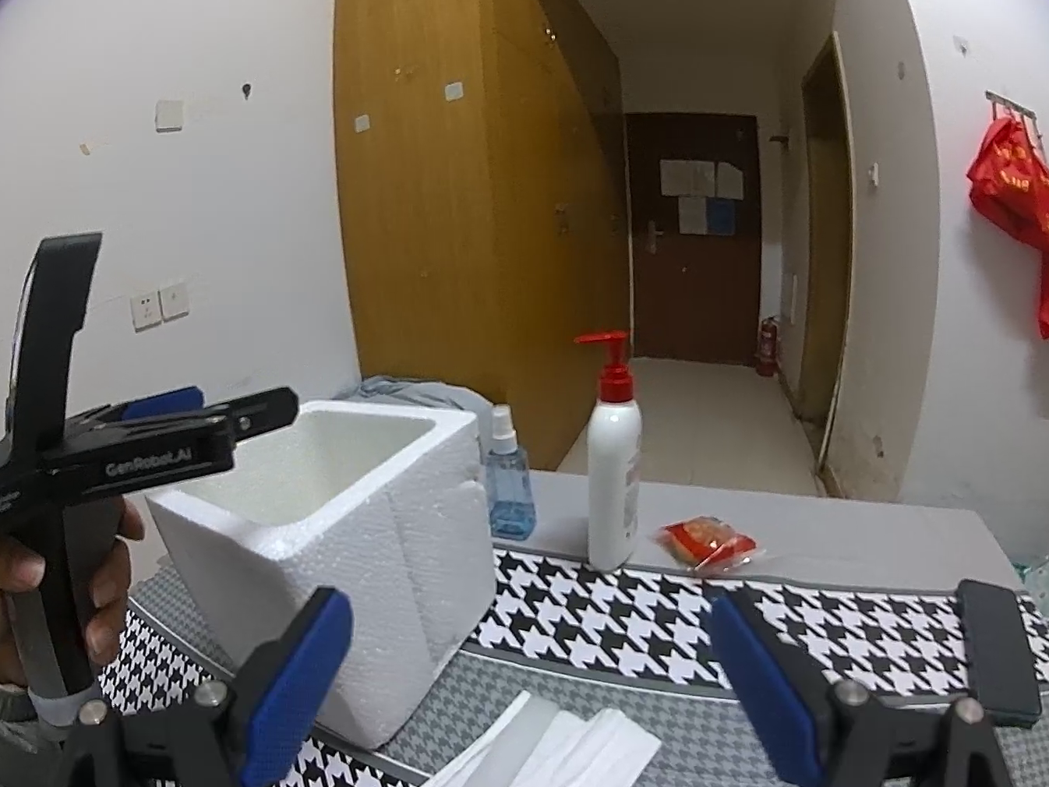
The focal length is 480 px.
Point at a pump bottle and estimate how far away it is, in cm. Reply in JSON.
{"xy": [611, 460], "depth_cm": 36.1}
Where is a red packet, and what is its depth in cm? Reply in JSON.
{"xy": [708, 542], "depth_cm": 39.3}
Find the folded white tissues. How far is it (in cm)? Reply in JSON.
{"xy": [535, 775], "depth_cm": 22.9}
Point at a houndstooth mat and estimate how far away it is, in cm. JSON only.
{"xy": [684, 633], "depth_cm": 33.3}
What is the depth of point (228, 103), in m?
0.869
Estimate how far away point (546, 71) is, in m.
1.515
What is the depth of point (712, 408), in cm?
276.4
